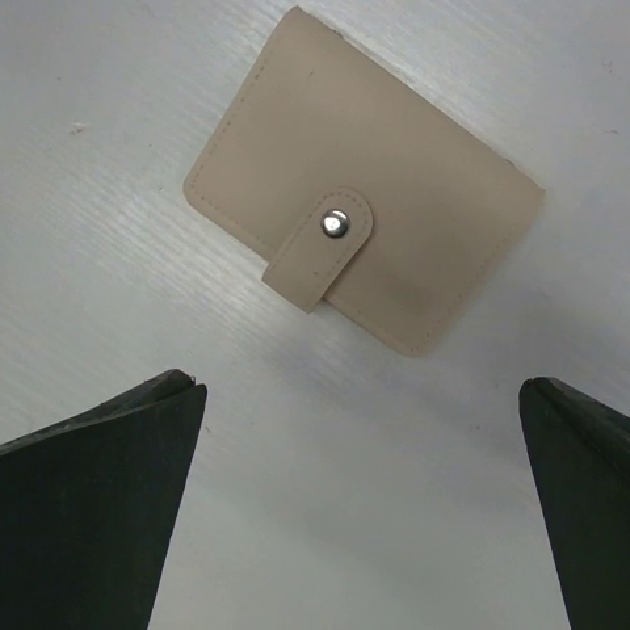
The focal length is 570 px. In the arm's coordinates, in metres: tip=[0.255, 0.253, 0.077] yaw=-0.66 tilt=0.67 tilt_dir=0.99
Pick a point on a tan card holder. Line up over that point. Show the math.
Tan card holder: at (361, 251)
Where the gripper would land: (372, 323)
Gap right in the image ≈ -0.004 m
Gap up in the image ≈ 0.027 m
Image right, in the arm's axes = (cos(yaw), sin(yaw)) = (cos(-0.66), sin(-0.66)) = (0.790, -0.613)
Image up, in the arm's axes = (-sin(yaw), cos(yaw)) = (0.613, 0.790)
Move = gap right × image right + gap up × image up = -0.004 × (0.790, -0.613) + 0.027 × (0.613, 0.790) = (0.013, 0.024) m
Target = tip + move = (0.255, 0.253) + (0.013, 0.024) = (0.268, 0.277) m
Distance to move = √(0.013² + 0.024²) = 0.027 m
Lined up before the move (within 0.02 m)? 0.027 ≥ 0.02, so no
